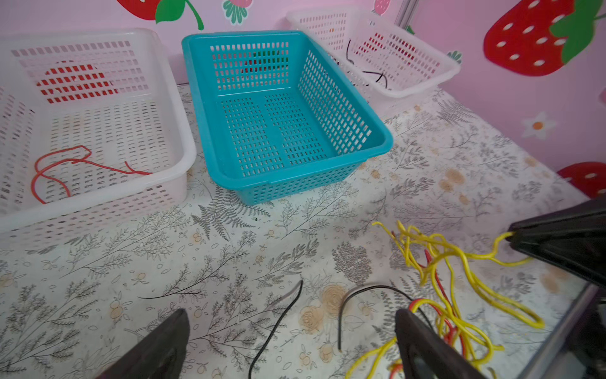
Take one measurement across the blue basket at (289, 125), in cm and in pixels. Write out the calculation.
Physical size ≈ 26.0 cm
Edge pixels: (198, 125), (355, 89)
Size in pixels = √((355 − 198)² + (125 − 89)²) = 161 px
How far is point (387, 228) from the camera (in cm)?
35.5
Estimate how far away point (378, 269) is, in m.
0.316
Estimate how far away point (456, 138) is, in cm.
50.3
